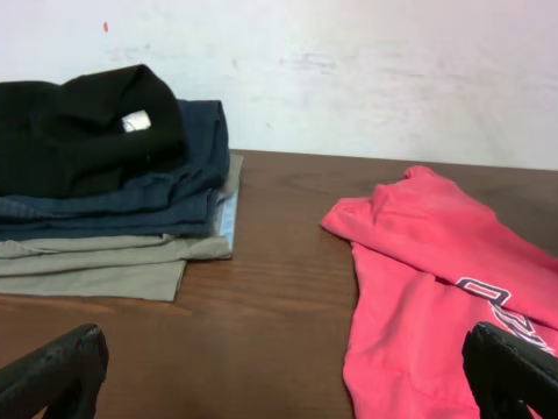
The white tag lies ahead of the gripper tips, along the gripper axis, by 35 centimetres.
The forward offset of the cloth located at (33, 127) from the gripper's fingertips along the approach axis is 30 centimetres.
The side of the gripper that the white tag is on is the left.
